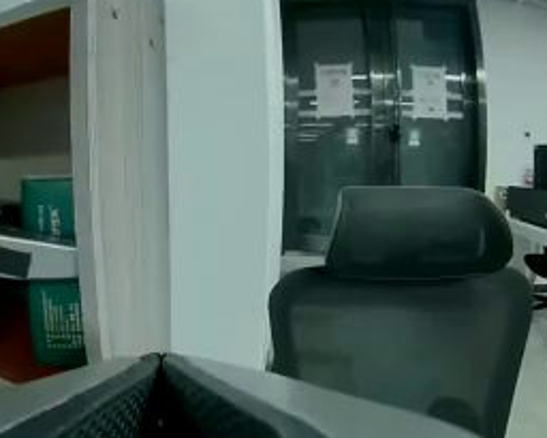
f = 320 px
Input: What's the as-the-crow-flies distance from the surface at (101, 208) to the surface at (133, 18)?
Options: 1.3 in | 5.8 in | 12.2 in | 2.8 in
Output: 5.8 in
Input: am i right that the surface at (101, 208) is further from camera than the surface at (379, 302)
Options: No | Yes
Output: No
Input: Give me the range from the camera to the office chair @ (402, 304).
Options: 47.9 in | 92.8 in | 24.7 in
Output: 24.7 in
Input: Distance, the surface at (447, 169) to the office chair @ (402, 304)?
Options: 108.1 in | 53.8 in
Output: 108.1 in
Input: Answer this for the image: the surface at (133, 18) closer to the camera than the surface at (447, 169)?
Options: No | Yes
Output: Yes
Input: I want to know how far the surface at (180, 283) is from the camera.
Options: 12.4 in | 3.4 in | 6.5 in | 1.8 in
Output: 12.4 in
Input: Report the depth value at the surface at (462, 287).
Options: 24.9 in | 15.1 in
Output: 24.9 in
